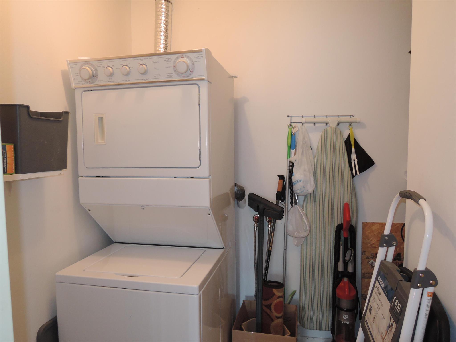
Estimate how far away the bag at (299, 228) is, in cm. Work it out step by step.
Opposite edges: (298, 205), (298, 246)
Actual size: about 27.6 cm
Size in pixels = 246 - 205 = 41 px
Focal length: about 320 px
Distance = focal length * actual size / size in pixels = 320 * 27.6 / 41 = 215.4 cm
